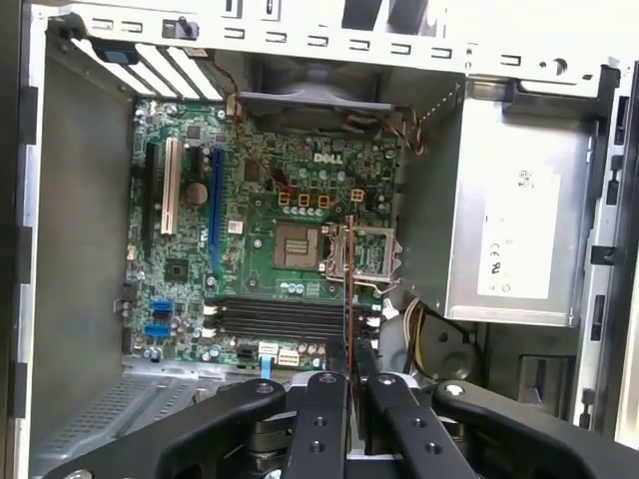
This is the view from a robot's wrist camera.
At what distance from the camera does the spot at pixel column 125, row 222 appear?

Roughly 14.4 inches

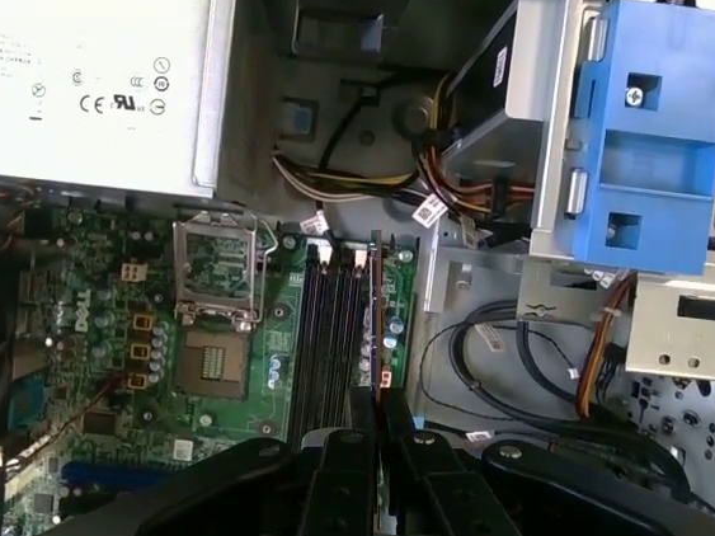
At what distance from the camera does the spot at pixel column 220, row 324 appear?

Roughly 12.0 inches

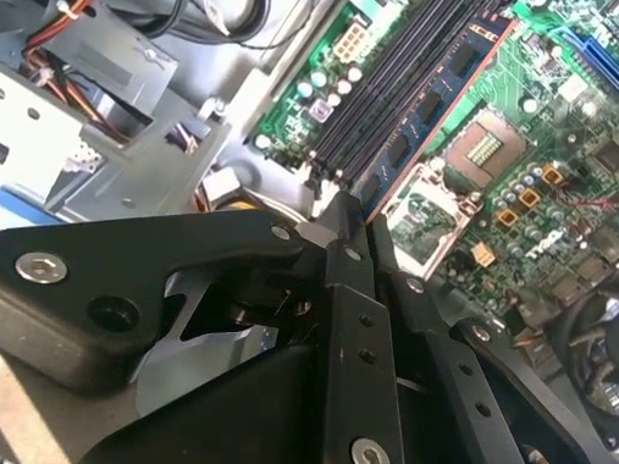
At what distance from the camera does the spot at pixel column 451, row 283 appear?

Roughly 13.4 inches

